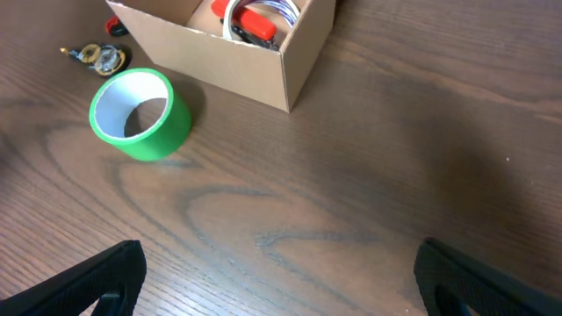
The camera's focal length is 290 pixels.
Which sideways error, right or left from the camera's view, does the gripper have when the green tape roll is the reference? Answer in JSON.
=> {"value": "right"}
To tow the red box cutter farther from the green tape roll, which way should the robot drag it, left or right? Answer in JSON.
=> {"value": "right"}
